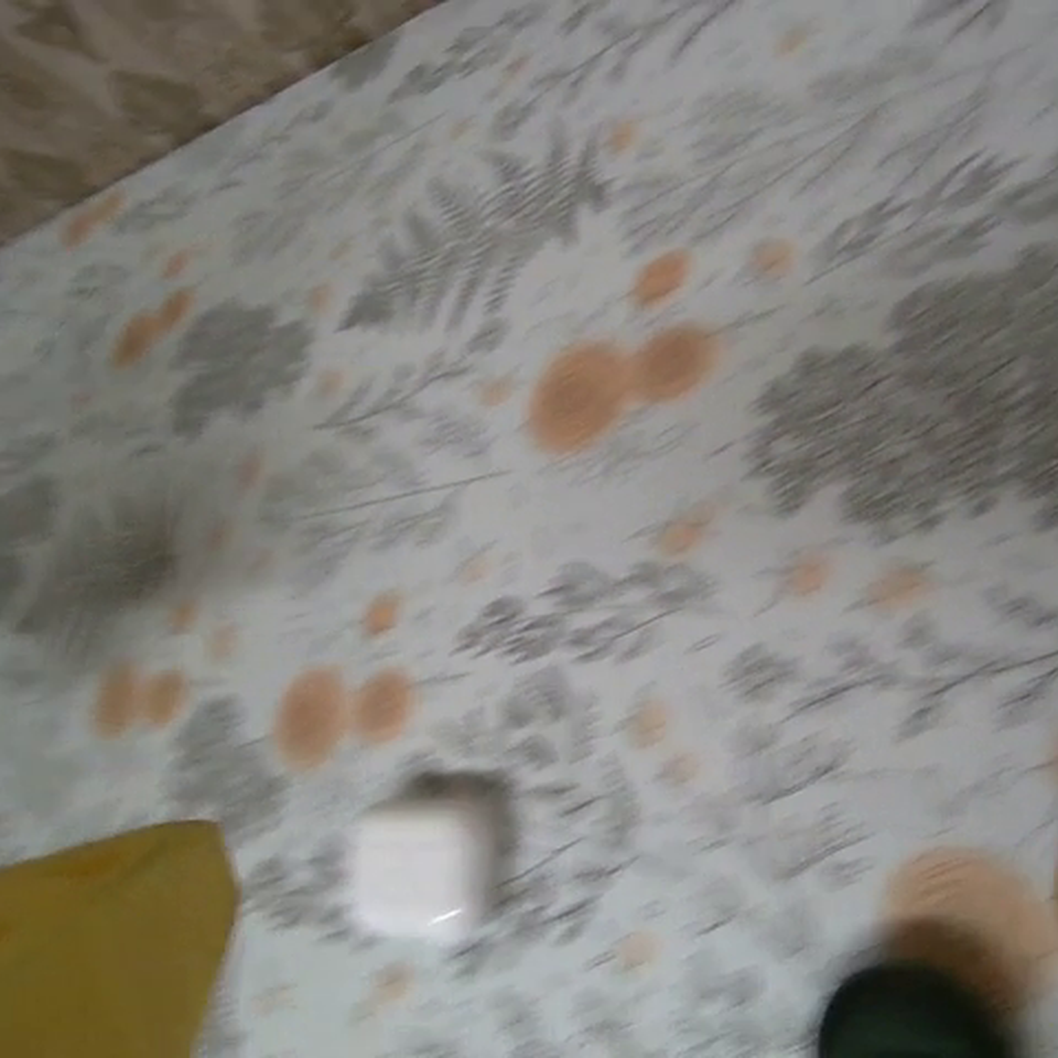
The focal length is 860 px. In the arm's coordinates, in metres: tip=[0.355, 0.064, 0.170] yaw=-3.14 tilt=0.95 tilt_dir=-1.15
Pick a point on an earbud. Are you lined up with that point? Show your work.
Earbud: at (911, 1019)
Where the gripper would land, going straight down: (950, 871)
Gap right in the picture ≈ -0.009 m
Gap up in the picture ≈ -0.032 m
Picture right, in the arm's axes = (cos(yaw), sin(yaw)) = (cos(-3.14), sin(-3.14)) = (-1.000, -0.002)
Picture up, in the arm's axes = (-sin(yaw), cos(yaw)) = (0.002, -1.000)
Move = gap right * picture right + gap up * picture up = -0.009 * (-1.000, -0.002) + (-0.032) * (0.002, -1.000) = (0.009, 0.032) m
Target = tip + move = (0.355, 0.064) + (0.009, 0.032) = (0.364, 0.096) m
Distance to move = sqrt(0.009^2 + 0.032^2) = 0.033 m
Lined up (within 0.02 m)? 0.033 >= 0.02, so no
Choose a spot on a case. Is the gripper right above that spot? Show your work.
Case: at (422, 865)
Where the gripper would land, going straight down: (950, 871)
Gap right in the picture ≈ -0.160 m
Gap up in the picture ≈ 0.005 m
Picture right, in the arm's axes = (cos(yaw), sin(yaw)) = (cos(-3.14), sin(-3.14)) = (-1.000, -0.002)
Picture up, in the arm's axes = (-sin(yaw), cos(yaw)) = (0.002, -1.000)
Move = gap right * picture right + gap up * picture up = -0.160 * (-1.000, -0.002) + 0.005 * (0.002, -1.000) = (0.160, -0.005) m
Target = tip + move = (0.355, 0.064) + (0.160, -0.005) = (0.515, 0.059) m
Distance to move = sqrt(0.160^2 + (-0.005)^2) = 0.160 m
Lined up (within 0.02 m)? 0.160 >= 0.02, so no
